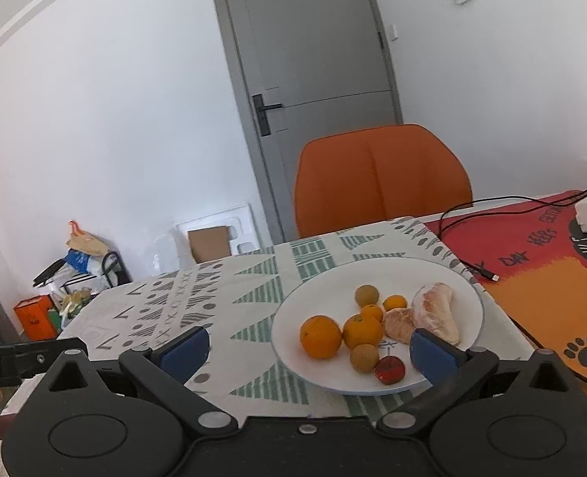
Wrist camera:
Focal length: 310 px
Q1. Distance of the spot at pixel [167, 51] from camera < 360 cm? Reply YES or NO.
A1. YES

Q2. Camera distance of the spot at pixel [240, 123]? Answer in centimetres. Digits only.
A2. 162

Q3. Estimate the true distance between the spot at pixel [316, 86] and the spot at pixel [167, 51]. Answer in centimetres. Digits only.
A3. 88

